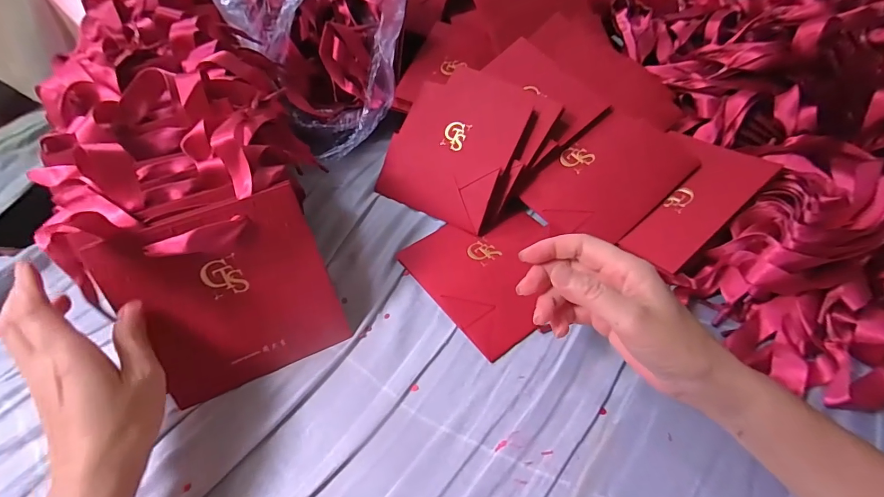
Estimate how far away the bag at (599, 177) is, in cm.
40.0
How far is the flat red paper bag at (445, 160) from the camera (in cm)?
43.9
